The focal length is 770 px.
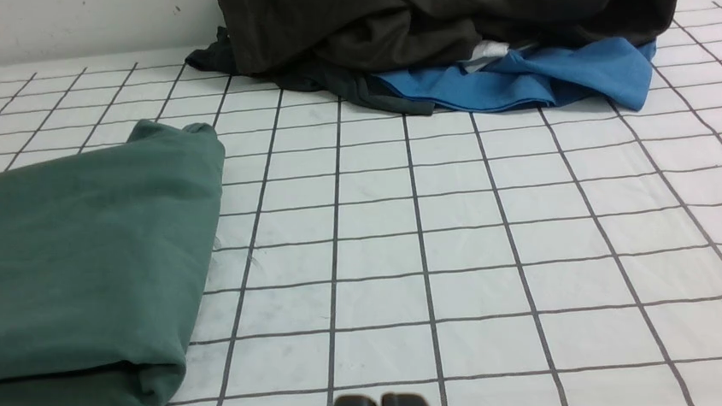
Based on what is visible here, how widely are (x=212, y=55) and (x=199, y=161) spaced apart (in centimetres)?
26.8

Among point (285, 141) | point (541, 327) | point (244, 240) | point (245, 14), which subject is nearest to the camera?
point (541, 327)

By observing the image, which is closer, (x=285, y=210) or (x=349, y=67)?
(x=285, y=210)

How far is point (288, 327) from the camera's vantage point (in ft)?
1.230

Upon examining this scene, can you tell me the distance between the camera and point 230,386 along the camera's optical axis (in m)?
0.342

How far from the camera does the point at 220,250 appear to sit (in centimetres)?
44.1

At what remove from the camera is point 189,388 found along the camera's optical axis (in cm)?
34.3

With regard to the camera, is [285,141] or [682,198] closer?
[682,198]

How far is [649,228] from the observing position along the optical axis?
41.8 cm

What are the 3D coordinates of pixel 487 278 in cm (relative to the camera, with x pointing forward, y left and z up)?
(39.2, -6.4, -3.8)

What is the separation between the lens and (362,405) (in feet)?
0.357

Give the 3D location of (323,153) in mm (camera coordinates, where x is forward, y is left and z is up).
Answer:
(539, 26, 34)

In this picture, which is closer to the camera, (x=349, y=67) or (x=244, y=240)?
(x=244, y=240)

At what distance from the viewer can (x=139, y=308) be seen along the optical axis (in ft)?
1.137

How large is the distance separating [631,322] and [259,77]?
41.6 centimetres

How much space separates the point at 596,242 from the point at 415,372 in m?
0.135

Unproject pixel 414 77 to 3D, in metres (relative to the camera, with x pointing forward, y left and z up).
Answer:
(0.597, -0.041, 0.095)

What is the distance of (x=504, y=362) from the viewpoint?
0.337 metres

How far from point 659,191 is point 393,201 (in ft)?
0.502

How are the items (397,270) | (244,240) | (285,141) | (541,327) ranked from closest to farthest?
(541,327) → (397,270) → (244,240) → (285,141)

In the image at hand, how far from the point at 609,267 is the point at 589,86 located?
7.69 inches

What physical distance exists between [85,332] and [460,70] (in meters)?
0.366

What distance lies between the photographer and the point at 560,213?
1.444 feet
